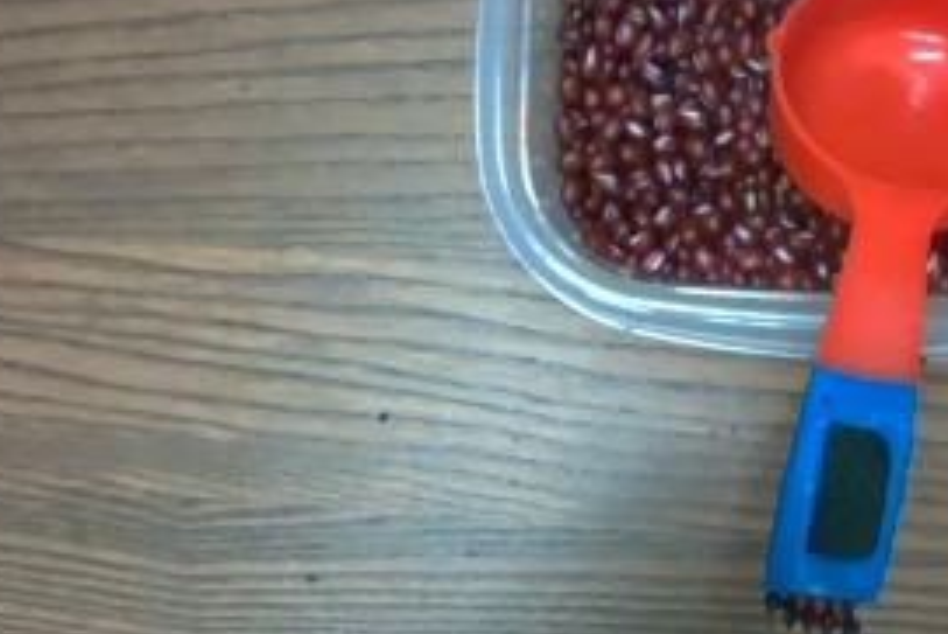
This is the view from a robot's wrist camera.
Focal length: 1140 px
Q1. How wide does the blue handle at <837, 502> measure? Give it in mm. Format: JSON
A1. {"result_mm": 23}

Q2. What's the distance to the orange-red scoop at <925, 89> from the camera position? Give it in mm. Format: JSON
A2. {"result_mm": 270}

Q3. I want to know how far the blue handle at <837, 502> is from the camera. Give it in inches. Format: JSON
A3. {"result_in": 8.7}

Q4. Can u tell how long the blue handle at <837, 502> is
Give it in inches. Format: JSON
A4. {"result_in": 1.7}

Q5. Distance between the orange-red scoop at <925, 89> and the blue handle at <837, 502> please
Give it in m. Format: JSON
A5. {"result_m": 0.112}

